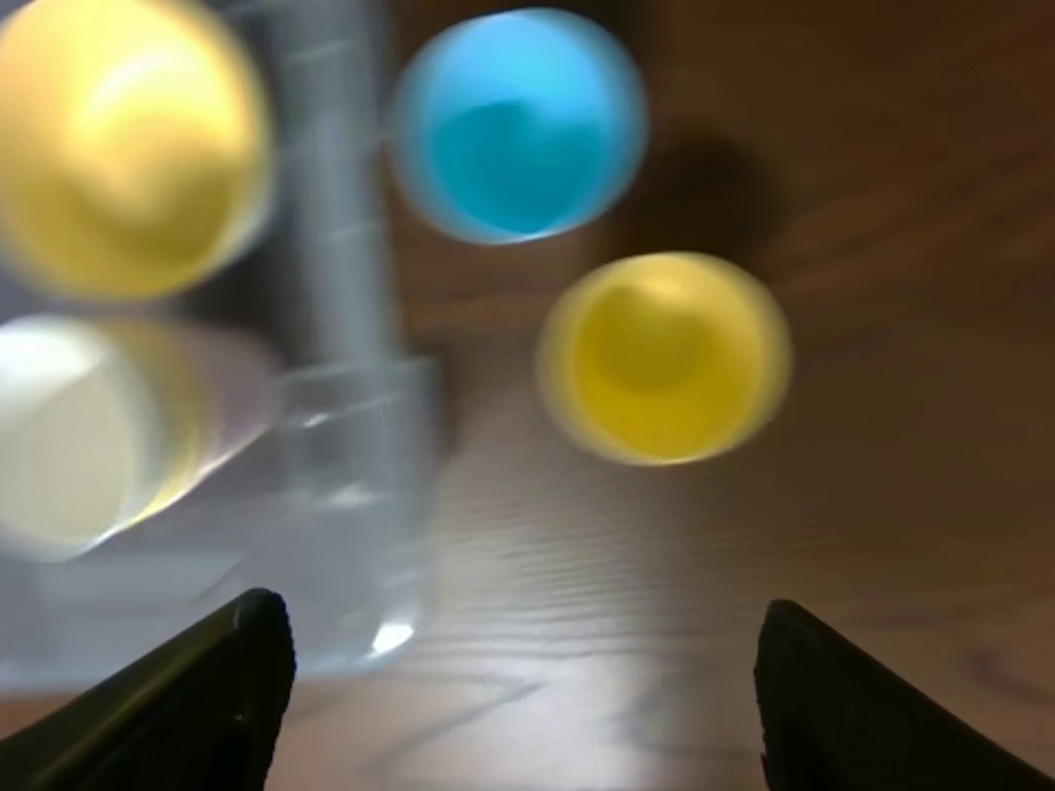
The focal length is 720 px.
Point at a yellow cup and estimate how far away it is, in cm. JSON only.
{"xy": [664, 339], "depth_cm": 26.2}
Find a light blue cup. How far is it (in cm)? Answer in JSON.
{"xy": [517, 110], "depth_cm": 25.4}
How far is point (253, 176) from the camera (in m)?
0.28
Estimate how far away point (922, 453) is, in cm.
32.7
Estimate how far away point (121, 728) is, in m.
0.06
